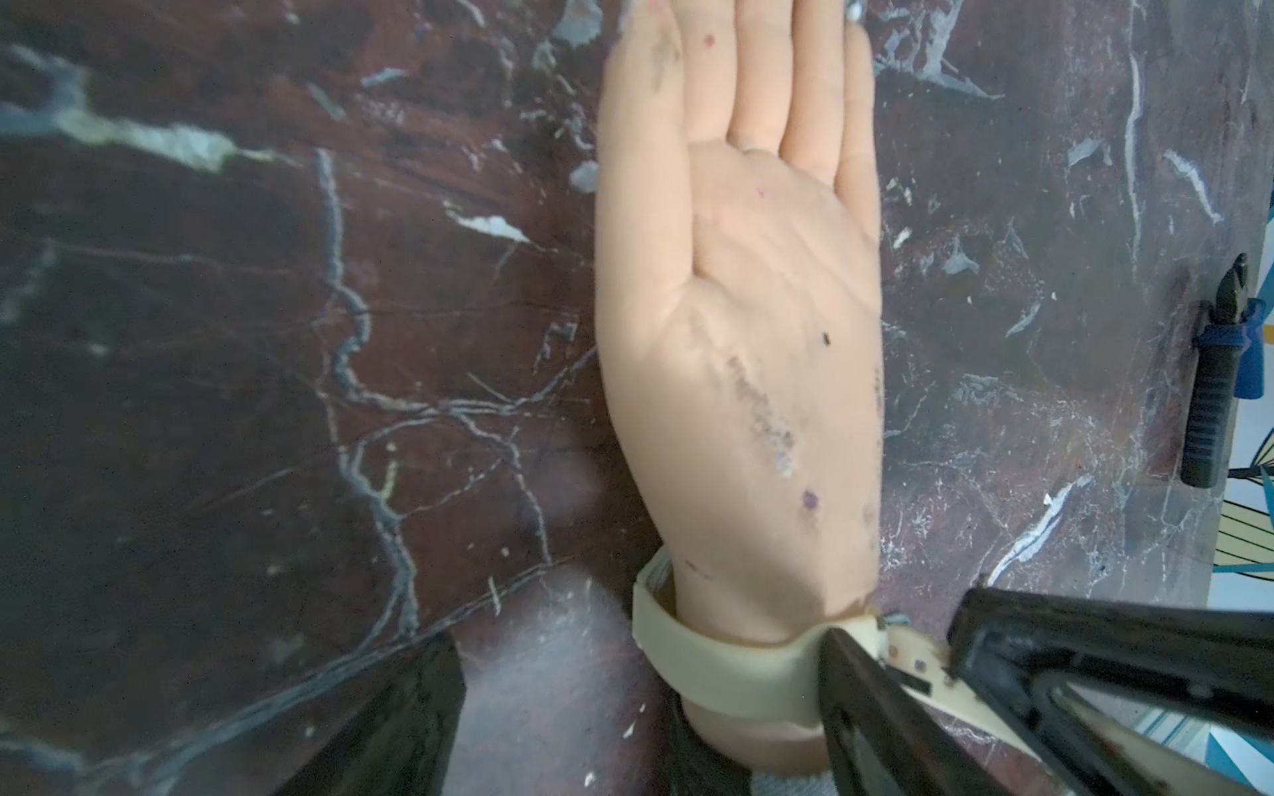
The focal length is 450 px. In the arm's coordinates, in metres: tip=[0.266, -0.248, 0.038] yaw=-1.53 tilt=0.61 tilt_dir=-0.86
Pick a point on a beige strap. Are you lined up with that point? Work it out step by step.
Beige strap: at (758, 684)
Going straight down, the gripper lands at: (588, 591)
Offset right in the picture ≈ 0.018 m
Offset up in the picture ≈ -0.003 m
Picture right, in the arm's axes = (cos(yaw), sin(yaw)) = (cos(-1.53), sin(-1.53)) = (0.041, -0.999)
Picture up, in the arm's axes = (-sin(yaw), cos(yaw)) = (0.999, 0.041)
Move = offset right · picture right + offset up · picture up = 0.018 · (0.041, -0.999) + (-0.003) · (0.999, 0.041) = (-0.002, -0.018) m
New position = tip + move = (0.266, -0.248) + (-0.002, -0.018) = (0.264, -0.266) m
Length of the move = √((-0.002)² + (-0.018)²) = 0.018 m
Lined up (within 0.02 m)? 0.018 < 0.02, so yes
